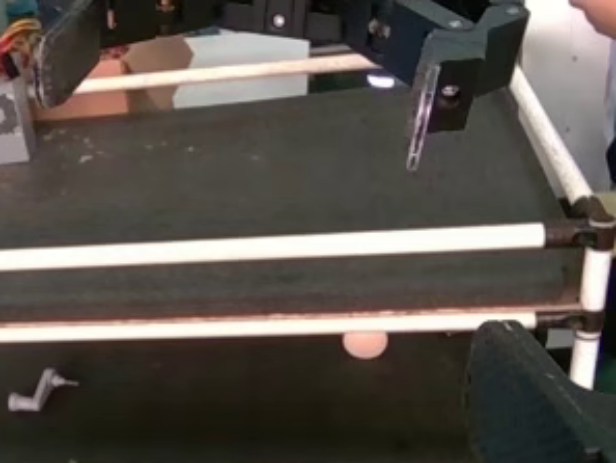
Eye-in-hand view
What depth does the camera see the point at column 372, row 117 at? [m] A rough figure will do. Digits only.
1.57
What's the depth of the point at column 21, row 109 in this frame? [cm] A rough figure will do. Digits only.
155
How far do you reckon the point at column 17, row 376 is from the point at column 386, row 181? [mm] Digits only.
741
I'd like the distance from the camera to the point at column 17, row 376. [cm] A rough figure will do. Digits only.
155
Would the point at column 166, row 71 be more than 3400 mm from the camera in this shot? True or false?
false
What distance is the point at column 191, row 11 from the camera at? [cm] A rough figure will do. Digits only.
32
